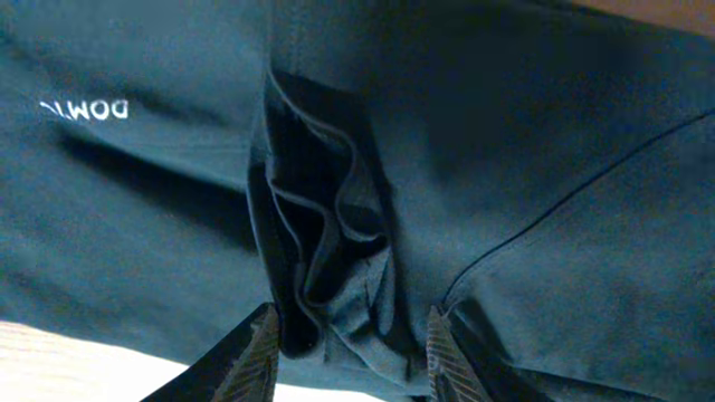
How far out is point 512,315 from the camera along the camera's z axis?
165 millimetres

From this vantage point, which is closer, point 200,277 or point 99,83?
point 99,83

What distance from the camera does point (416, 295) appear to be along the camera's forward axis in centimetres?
16.3

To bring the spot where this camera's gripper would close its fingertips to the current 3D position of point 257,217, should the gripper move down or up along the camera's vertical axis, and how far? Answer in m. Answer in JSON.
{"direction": "up", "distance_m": 0.028}

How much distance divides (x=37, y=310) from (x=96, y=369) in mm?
44

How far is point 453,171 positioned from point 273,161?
0.071m

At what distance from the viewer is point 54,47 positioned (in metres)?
0.141

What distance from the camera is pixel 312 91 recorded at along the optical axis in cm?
13.8

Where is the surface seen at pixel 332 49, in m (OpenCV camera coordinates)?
(-0.008, -0.055, 0.134)

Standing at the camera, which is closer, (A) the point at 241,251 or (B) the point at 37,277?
(A) the point at 241,251

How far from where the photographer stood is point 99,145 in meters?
0.157

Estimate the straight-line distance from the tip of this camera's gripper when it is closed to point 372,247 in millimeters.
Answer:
59

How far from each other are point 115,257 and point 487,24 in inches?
7.47

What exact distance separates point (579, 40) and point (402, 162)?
0.078 meters

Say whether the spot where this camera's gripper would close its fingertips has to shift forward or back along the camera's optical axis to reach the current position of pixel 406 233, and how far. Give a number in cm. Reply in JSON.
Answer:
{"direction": "forward", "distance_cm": 5.7}

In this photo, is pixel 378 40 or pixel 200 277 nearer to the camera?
pixel 378 40

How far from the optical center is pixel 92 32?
0.139 meters

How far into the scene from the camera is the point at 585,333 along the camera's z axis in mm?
167

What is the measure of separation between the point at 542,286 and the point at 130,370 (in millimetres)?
217

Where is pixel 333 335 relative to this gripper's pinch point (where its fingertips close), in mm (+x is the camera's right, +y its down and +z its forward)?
(-9, 24, 62)

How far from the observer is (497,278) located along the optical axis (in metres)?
0.159

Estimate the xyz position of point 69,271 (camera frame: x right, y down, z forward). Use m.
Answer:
(-0.139, 0.035, 0.175)

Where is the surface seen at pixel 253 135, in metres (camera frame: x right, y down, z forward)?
(-0.040, -0.025, 0.145)

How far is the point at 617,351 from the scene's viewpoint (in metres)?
0.170

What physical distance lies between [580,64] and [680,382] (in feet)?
0.522
